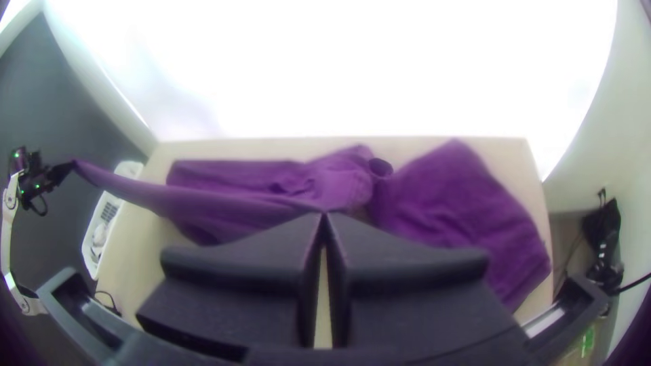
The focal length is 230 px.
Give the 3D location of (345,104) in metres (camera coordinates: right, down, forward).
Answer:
(0.052, -0.136, 0.615)

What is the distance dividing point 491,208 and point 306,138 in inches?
16.30

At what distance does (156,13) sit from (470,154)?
833 millimetres

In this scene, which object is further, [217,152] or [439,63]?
[217,152]

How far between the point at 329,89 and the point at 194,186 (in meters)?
0.443

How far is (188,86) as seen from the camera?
67.5 cm

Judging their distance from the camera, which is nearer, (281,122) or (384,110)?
(384,110)

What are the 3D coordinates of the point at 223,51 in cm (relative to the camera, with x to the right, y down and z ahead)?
(-27.5, -28.0, 53.7)

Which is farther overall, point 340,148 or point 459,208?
point 340,148

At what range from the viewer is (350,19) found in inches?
16.39

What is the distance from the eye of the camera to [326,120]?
0.677 meters

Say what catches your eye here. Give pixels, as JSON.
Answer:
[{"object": "shirt", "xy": [271, 196]}]

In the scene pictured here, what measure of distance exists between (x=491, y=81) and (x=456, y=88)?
0.310 ft

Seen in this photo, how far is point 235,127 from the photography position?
0.812 metres

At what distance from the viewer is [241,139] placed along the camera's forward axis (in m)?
0.620

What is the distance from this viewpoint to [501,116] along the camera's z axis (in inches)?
19.40

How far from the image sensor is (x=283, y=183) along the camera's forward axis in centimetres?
47.2

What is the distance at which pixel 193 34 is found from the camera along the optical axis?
49.4cm
